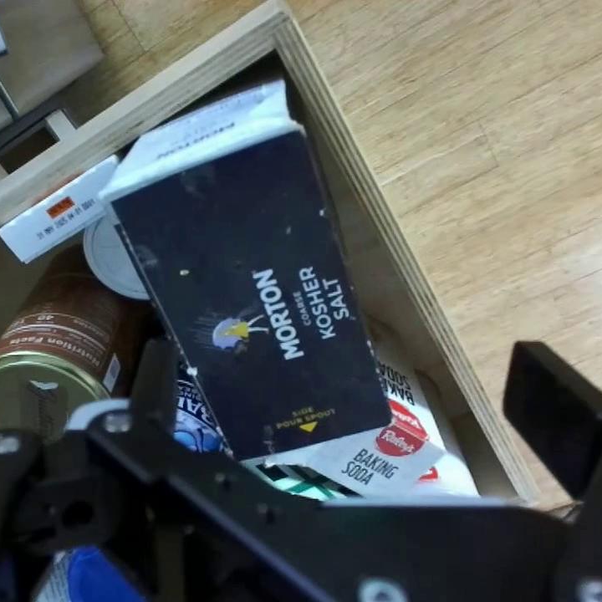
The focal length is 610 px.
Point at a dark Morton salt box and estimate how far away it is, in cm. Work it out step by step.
Pixel: (213, 193)
Edge pixels: (165, 325), (339, 251)
Size in pixels = √((339 − 165)² + (325 − 251)²) = 189 px
Physical size ≈ 6.9 cm
Distance from the camera = focal length × physical size ÷ size in pixels = 610 × 6.9 ÷ 189 = 22.3 cm
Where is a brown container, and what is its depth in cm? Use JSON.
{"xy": [61, 360], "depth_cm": 29.7}
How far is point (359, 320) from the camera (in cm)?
22.8
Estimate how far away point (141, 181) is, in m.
0.207
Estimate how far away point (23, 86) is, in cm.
98.4
